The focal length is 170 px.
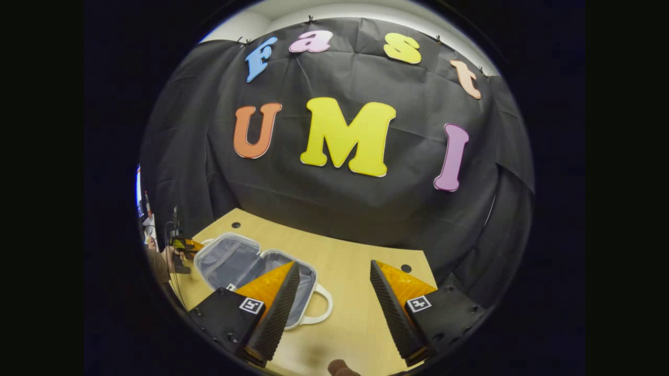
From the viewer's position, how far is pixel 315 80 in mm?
558

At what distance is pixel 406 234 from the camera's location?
70.9 centimetres

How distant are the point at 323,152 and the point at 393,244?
555 millimetres

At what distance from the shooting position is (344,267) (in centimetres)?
62.7

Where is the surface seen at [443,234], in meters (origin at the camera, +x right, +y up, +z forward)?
(0.517, -0.159, 0.664)

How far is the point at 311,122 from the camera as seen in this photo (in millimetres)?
632

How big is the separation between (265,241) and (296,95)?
0.745 m

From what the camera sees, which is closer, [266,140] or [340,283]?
[340,283]

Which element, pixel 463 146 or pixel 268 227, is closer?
pixel 463 146

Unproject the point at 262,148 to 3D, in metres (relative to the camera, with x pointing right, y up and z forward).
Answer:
(-0.327, 0.302, 0.735)

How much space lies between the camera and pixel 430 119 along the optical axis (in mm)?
502

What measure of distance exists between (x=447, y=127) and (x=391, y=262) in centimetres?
66.9

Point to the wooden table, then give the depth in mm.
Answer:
(355, 261), 661 mm

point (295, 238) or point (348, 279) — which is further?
point (295, 238)

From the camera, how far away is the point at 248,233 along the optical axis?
73.4cm

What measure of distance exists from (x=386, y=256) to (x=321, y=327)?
17.68 inches

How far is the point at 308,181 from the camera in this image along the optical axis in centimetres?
72.5

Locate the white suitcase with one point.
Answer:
(238, 258)

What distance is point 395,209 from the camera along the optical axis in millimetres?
671
